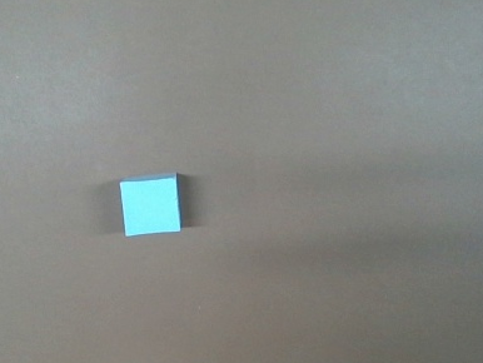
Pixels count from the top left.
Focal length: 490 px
<question>Width across the blue block, please.</question>
<answer>0.059 m</answer>
<question>Give me the depth of the blue block.</question>
<answer>0.520 m</answer>
